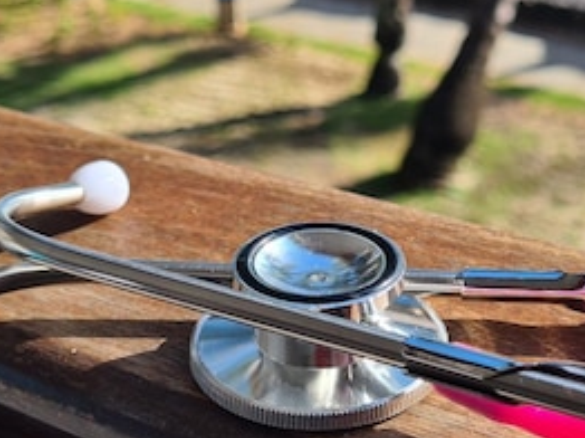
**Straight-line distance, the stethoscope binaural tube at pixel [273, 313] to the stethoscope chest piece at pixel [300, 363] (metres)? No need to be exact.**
0.02 meters

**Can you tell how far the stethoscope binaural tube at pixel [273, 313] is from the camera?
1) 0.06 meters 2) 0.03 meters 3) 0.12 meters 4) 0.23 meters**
4) 0.23 meters

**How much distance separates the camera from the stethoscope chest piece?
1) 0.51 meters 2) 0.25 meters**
2) 0.25 meters

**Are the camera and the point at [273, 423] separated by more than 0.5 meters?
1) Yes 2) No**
2) No

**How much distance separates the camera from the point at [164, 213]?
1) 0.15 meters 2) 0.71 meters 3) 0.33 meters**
3) 0.33 meters

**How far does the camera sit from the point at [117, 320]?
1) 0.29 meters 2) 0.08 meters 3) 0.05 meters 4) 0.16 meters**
1) 0.29 meters

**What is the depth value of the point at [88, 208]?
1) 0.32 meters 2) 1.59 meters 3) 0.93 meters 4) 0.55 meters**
1) 0.32 meters

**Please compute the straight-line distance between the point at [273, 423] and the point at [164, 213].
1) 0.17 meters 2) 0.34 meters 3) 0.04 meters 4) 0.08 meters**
4) 0.08 meters

